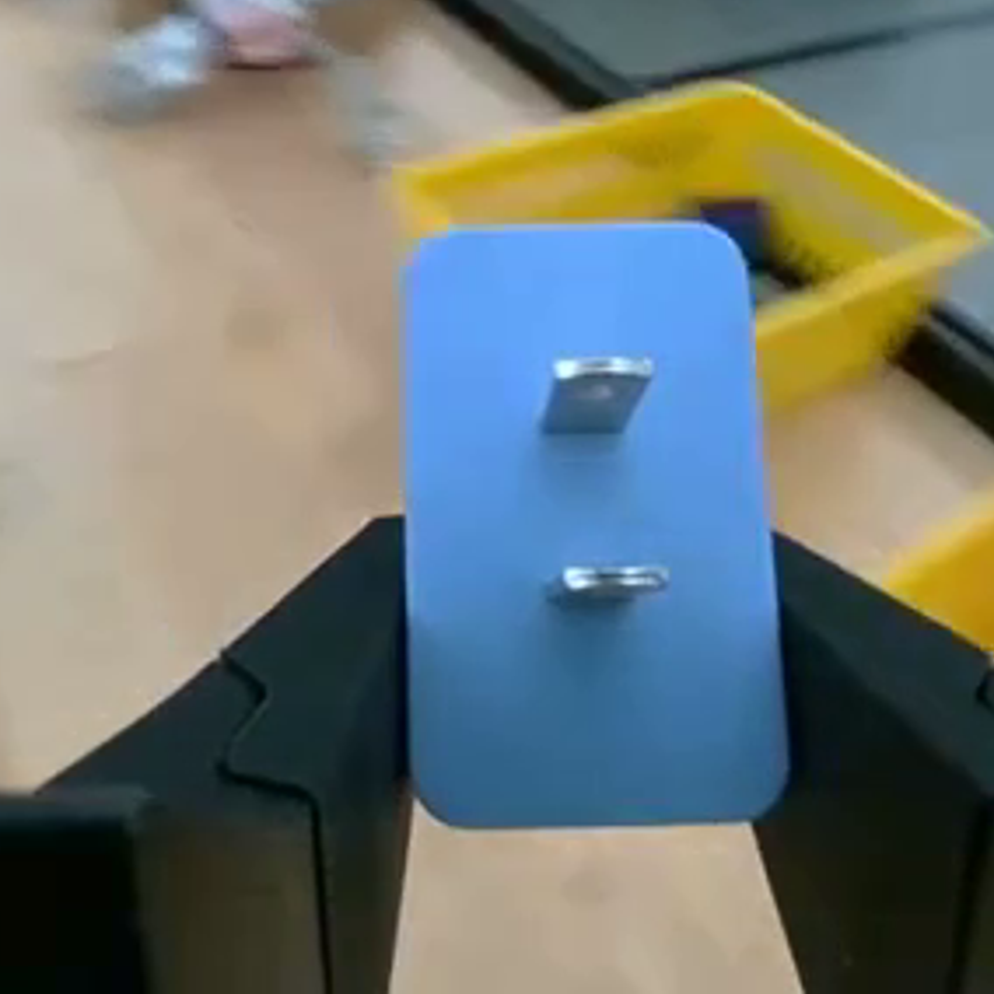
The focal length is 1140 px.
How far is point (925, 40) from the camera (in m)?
2.758
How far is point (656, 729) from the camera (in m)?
0.084
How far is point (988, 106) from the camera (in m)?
2.507
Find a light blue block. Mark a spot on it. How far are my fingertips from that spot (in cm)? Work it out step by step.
Where the fingertips would meet: at (563, 562), depth ≈ 10.9 cm
Light blue block: at (593, 708), depth ≈ 8.4 cm
Forward = object depth − fingertip depth = 8.4 − 10.9 = -2.5 cm
Right of the fingertips ≈ 0.0 cm
Down from the fingertips ≈ 0.7 cm
Distance = √(forward² + right² + down²) = √((-2.5)² + 0.0² + 0.7²) = 2.6 cm
